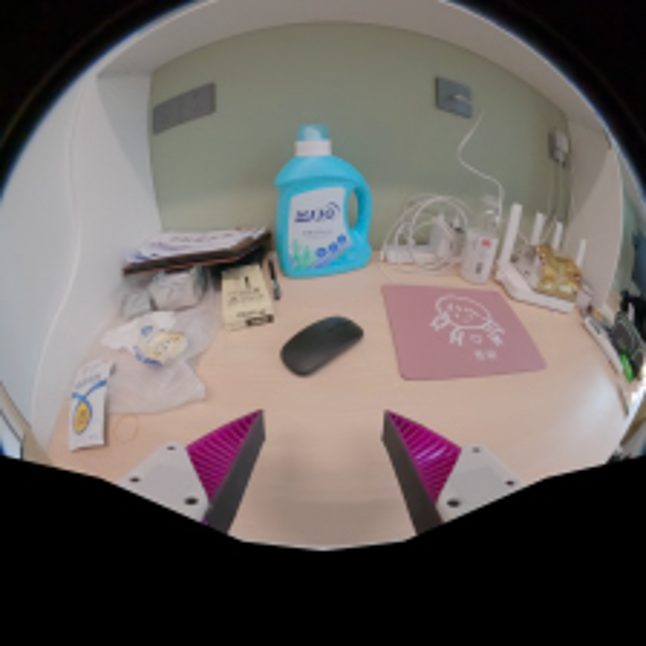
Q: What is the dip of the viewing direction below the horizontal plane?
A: approximately 39 degrees
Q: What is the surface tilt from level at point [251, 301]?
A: approximately 4 degrees
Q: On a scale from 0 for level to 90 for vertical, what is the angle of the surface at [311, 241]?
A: approximately 89 degrees
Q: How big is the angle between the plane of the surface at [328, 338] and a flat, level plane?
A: approximately 12 degrees
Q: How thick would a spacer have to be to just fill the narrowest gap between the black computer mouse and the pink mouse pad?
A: approximately 4 cm
